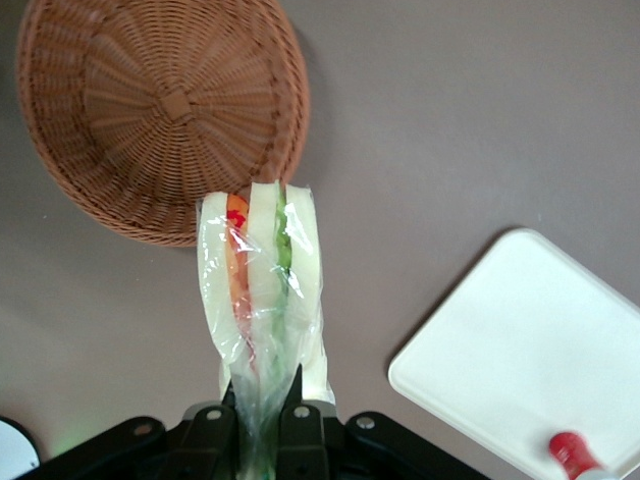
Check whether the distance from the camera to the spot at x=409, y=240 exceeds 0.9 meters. No.
